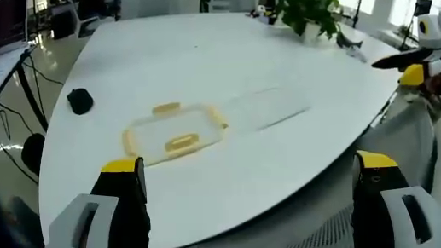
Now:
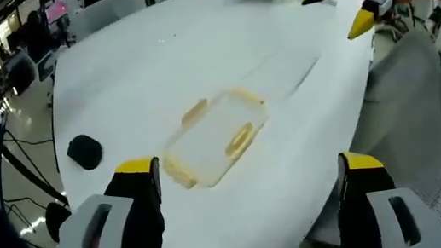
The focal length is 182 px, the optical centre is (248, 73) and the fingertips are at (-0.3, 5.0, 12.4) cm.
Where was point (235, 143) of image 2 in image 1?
[175, 144]
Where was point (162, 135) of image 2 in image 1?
[136, 115]
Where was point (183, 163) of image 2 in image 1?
[135, 140]
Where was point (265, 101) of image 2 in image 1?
[228, 126]
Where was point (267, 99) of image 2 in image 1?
[231, 125]
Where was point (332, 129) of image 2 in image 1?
[276, 175]
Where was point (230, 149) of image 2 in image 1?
[169, 146]
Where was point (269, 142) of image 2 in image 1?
[208, 159]
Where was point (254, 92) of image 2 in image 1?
[223, 115]
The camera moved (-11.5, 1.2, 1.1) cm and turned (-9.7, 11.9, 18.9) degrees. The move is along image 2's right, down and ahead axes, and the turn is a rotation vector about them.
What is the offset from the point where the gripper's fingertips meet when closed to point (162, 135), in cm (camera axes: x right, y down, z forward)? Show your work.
Match in image 1: (136, 115)
Lens distortion: too large to triangulate
Depth by eye ~ 28.0 cm
Right of the camera ~ -15.2 cm
Down from the camera ~ 10.8 cm
From the fingertips = (right, down, depth) - fingertips = (-15.2, 10.8, 28.0) - (-0.3, 5.0, 12.4) = (-14.9, 5.8, 15.6) cm
Between the fingers? no
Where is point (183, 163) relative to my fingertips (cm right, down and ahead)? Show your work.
Match in image 1: (135, 140)
Lens distortion: too large to triangulate
Depth by eye ~ 24.0 cm
Right of the camera ~ -9.9 cm
Down from the camera ~ 13.8 cm
From the fingertips = (right, down, depth) - fingertips = (-9.9, 13.8, 24.0) - (-0.3, 5.0, 12.4) = (-9.6, 8.8, 11.6) cm
Between the fingers? no
